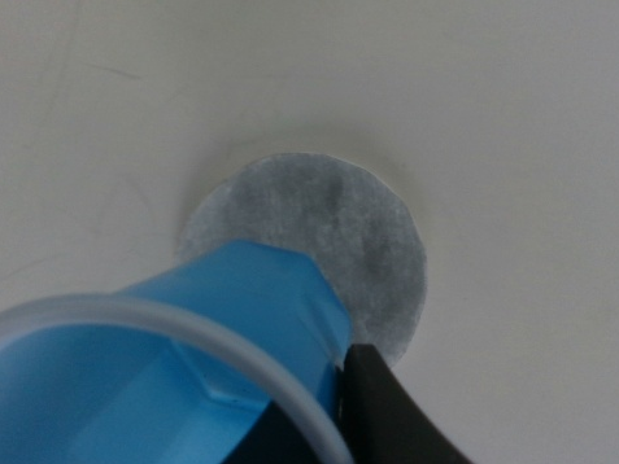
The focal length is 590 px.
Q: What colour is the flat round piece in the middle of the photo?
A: It is a mottled grey.
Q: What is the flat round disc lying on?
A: A plain pale surface.
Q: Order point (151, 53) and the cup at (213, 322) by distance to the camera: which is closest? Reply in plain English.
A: Out of point (151, 53) and the cup at (213, 322), closest to the camera is the cup at (213, 322).
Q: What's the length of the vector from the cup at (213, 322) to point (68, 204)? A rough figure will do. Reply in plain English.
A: The distance separating the cup at (213, 322) and point (68, 204) is roughly 8 centimeters.
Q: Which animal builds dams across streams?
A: Beavers build dams across streams.
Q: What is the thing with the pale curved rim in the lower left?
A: It looks like a plastic cup, seen close up.
